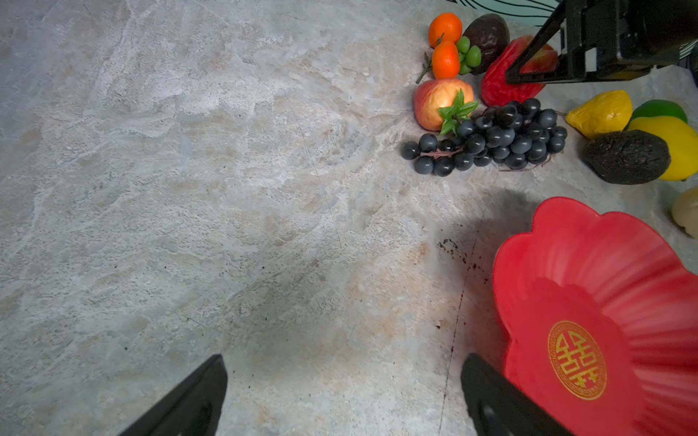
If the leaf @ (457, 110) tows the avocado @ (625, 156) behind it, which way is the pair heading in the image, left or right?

left

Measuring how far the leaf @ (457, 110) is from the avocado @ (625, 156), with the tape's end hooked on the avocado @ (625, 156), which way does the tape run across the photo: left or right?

left

